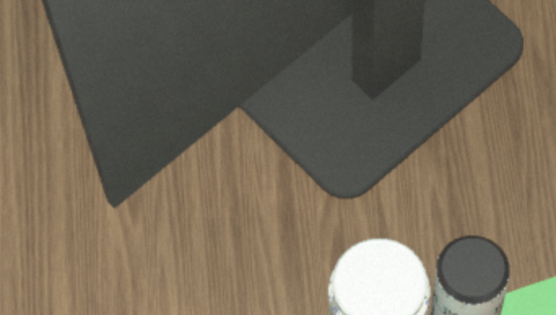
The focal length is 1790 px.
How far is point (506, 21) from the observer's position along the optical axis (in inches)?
59.28

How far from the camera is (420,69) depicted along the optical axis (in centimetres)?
149.1

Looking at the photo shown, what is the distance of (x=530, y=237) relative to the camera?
143.5cm

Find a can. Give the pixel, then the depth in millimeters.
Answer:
[467, 294], 1275 millimeters

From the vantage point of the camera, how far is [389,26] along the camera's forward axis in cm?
138.8

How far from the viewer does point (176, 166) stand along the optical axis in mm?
1474

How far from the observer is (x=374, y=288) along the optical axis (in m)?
1.285
